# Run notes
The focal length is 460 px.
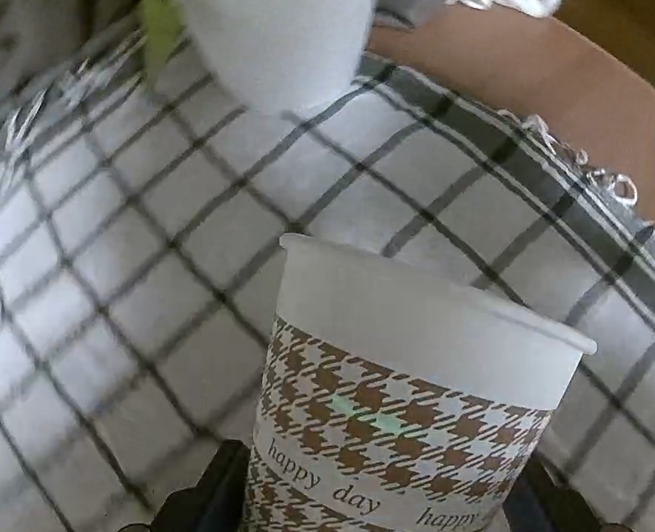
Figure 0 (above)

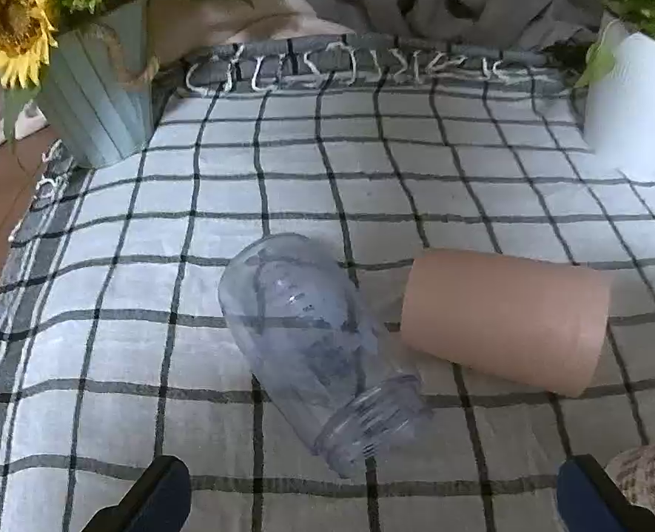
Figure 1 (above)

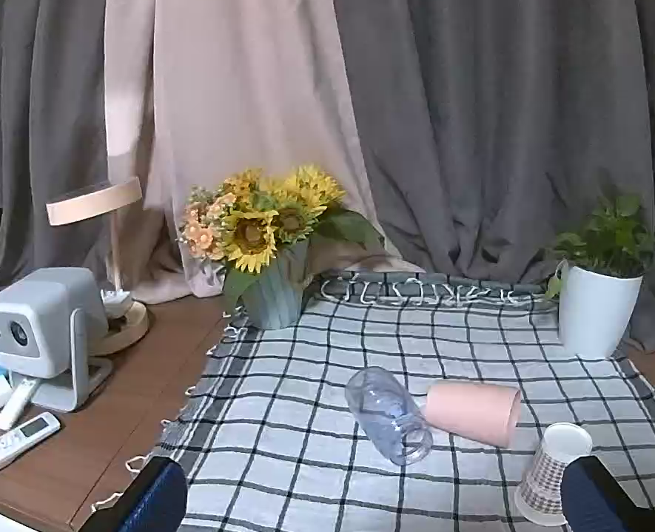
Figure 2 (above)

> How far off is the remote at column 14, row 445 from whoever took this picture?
49.0 centimeters
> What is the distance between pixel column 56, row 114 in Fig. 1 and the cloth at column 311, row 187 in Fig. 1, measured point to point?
26.5 centimeters
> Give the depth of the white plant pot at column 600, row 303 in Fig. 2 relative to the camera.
61.1 centimeters
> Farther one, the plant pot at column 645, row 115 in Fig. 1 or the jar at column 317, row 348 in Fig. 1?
the plant pot
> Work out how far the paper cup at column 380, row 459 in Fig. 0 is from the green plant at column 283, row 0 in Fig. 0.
23.3 centimeters
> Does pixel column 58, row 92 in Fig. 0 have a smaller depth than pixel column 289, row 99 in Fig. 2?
yes
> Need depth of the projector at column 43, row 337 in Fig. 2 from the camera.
53.3 centimeters
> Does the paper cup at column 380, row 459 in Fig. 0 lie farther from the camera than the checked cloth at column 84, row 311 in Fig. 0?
no
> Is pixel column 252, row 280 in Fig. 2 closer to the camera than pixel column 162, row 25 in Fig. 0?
no
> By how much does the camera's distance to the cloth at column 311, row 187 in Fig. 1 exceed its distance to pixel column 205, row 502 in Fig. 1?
16.6 centimeters
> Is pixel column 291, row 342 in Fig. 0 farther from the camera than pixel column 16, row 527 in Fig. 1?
no
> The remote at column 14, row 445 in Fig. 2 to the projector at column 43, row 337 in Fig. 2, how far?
16.0 centimeters
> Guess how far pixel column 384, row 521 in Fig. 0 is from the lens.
7.0 centimeters
